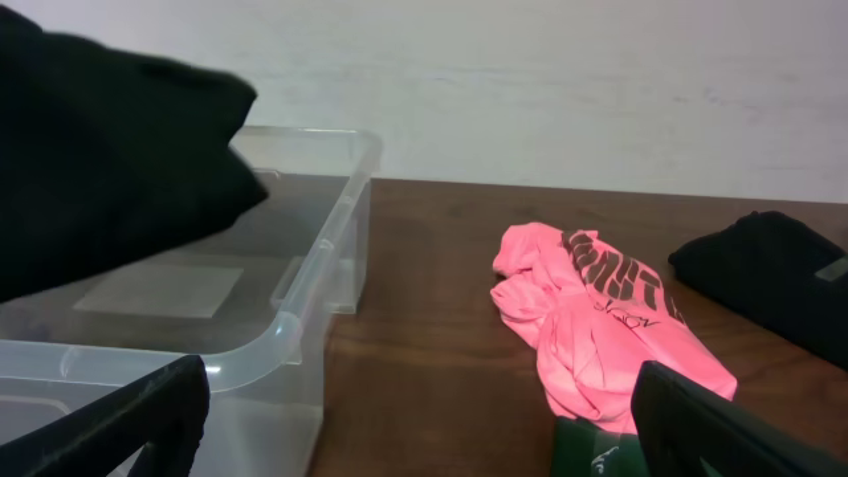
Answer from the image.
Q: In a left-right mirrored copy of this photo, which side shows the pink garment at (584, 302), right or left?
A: left
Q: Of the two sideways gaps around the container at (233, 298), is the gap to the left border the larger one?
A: no
